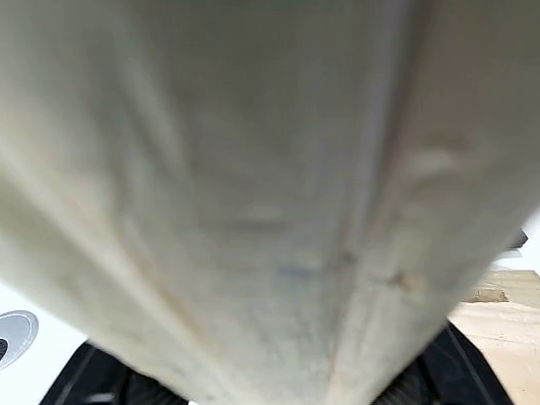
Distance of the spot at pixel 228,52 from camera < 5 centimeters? Yes.
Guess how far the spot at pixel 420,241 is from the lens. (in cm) 4.5 centimeters.
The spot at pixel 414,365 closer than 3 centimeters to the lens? No.
